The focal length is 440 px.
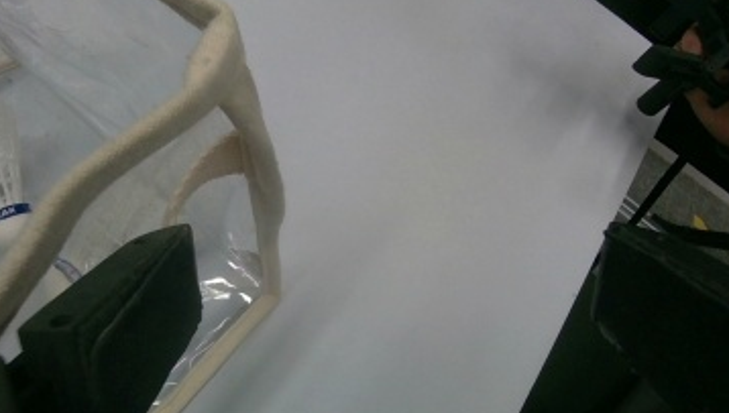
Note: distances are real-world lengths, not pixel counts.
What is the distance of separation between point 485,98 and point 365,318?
253mm

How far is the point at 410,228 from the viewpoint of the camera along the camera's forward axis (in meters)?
0.333

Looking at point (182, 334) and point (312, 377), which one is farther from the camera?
point (312, 377)

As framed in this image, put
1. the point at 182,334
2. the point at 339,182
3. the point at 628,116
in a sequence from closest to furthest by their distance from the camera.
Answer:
the point at 182,334 < the point at 339,182 < the point at 628,116

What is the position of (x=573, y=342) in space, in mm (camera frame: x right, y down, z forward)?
(209, 137, 444)

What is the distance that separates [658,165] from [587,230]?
132.7 centimetres

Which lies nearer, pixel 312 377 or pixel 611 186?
pixel 312 377

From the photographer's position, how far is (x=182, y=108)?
0.243 feet

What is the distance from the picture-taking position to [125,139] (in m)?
0.070

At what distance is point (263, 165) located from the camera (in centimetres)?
12.0

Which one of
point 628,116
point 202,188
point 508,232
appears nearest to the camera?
point 202,188

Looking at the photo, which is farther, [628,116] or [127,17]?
[628,116]

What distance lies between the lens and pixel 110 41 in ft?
1.072

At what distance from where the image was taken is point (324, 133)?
0.350 meters

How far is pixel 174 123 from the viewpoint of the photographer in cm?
7.4

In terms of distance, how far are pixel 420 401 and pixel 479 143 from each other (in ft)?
0.747

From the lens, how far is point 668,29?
0.402 m

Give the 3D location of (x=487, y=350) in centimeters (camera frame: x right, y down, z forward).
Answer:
(8.5, 10.1, 30.7)

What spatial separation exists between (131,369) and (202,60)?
0.171ft

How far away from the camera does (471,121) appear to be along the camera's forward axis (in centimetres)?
40.9

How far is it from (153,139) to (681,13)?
1.510 feet

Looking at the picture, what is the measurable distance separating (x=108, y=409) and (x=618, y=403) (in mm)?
500

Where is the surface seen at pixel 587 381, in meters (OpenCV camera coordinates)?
(0.224, 0.176, 0.444)
